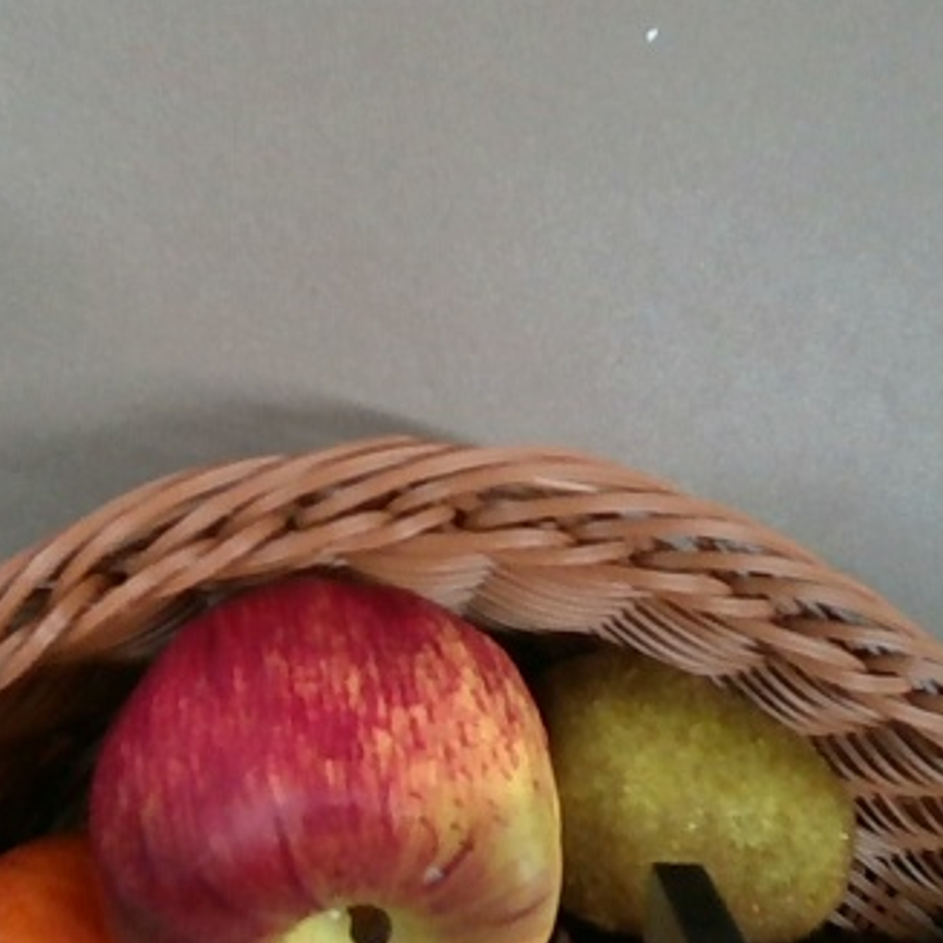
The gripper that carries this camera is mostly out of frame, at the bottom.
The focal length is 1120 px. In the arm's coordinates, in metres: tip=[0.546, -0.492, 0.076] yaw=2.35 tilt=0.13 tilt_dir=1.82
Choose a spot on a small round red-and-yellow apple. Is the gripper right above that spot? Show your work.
Small round red-and-yellow apple: at (327, 811)
Going straight down, the gripper lands at: (319, 928)
Offset right in the image: about 0.001 m
Offset up in the image: about 0.025 m
Image right, in the arm's axes = (cos(yaw), sin(yaw)) = (cos(2.35), sin(2.35)) = (-0.703, 0.711)
Image up, in the arm's axes = (-sin(yaw), cos(yaw)) = (-0.711, -0.703)
Move = offset right * image right + offset up * image up = 0.001 * (-0.703, 0.711) + 0.025 * (-0.711, -0.703) = (-0.018, -0.017) m
Goal = tip + move = (0.546, -0.492) + (-0.018, -0.017) = (0.528, -0.509) m
Length of the move = sqrt((-0.018)^2 + (-0.017)^2) = 0.025 m
Lined up (within 0.02 m)? 0.025 >= 0.02, so no
